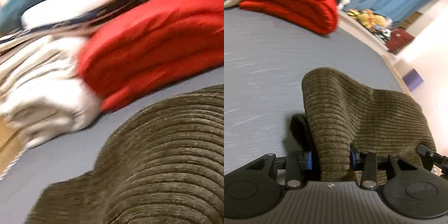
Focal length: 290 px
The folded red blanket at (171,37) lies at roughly 78.8 centimeters from the camera.
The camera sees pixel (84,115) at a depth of 106.9 centimeters.
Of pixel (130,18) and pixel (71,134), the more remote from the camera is pixel (71,134).
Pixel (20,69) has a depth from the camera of 123.6 centimeters.
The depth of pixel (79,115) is 109.1 centimeters.
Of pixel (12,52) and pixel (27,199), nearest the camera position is pixel (27,199).
